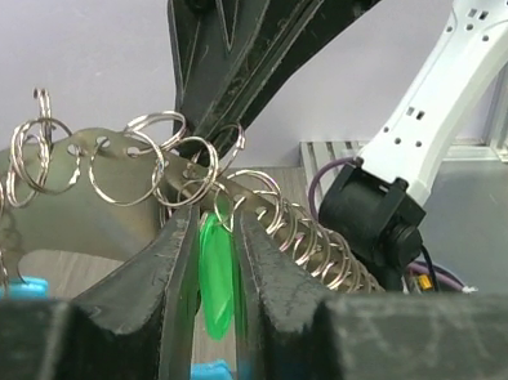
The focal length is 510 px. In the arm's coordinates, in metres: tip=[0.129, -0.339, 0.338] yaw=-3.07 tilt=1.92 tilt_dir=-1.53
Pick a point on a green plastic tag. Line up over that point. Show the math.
Green plastic tag: at (215, 260)
Where the gripper would land: (215, 235)
Error right in the picture ≈ 0.000 m
Error up in the picture ≈ -0.004 m
Picture right, in the arm's axes = (cos(yaw), sin(yaw)) = (cos(-3.07), sin(-3.07)) = (-0.997, -0.072)
Picture up, in the arm's axes = (-sin(yaw), cos(yaw)) = (0.072, -0.997)
Move = error right · picture right + error up · picture up = 0.000 · (-0.997, -0.072) + (-0.004) · (0.072, -0.997) = (0.000, 0.004) m
Target = tip + move = (0.129, -0.339) + (0.000, 0.004) = (0.129, -0.335) m
Distance to move = √(0.000² + 0.004²) = 0.004 m
Lined up before moving (within 0.02 m)? 0.004 < 0.02, so yes
